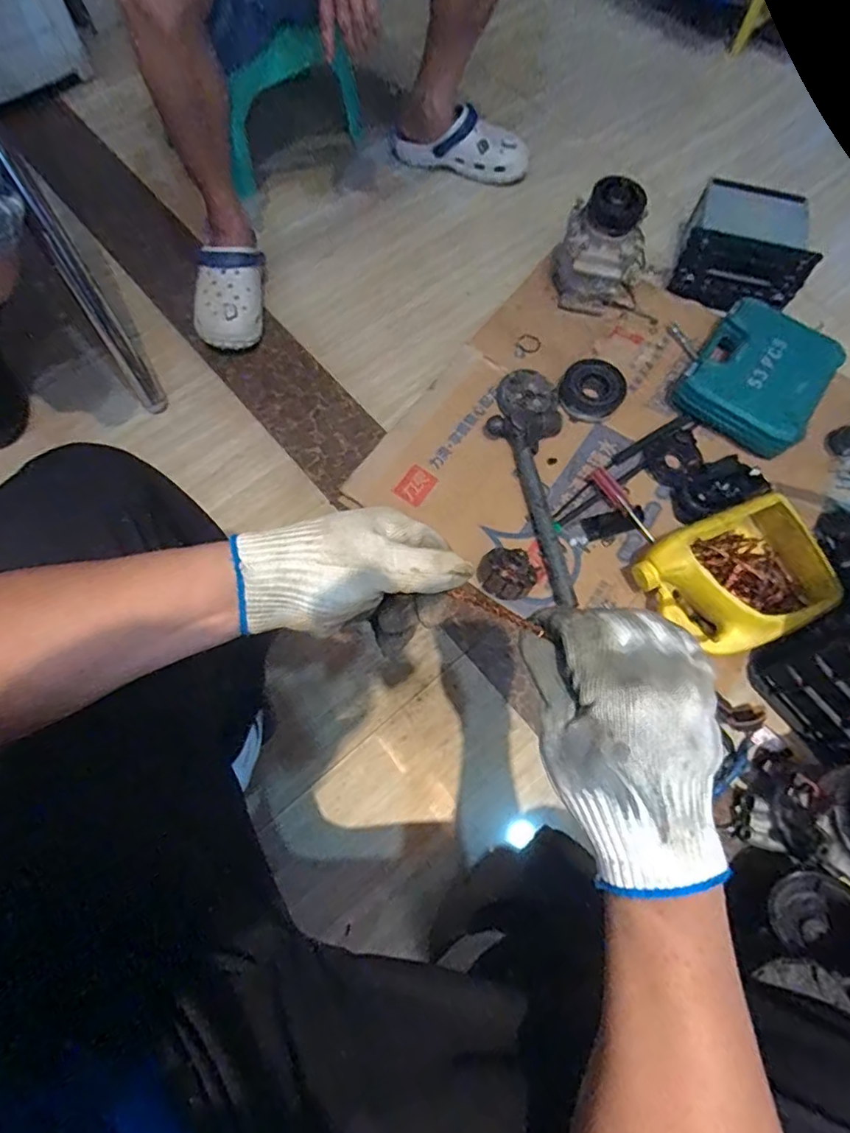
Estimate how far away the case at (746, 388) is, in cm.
93.1
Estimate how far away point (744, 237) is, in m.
0.971
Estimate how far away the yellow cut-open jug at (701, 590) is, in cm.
76.5
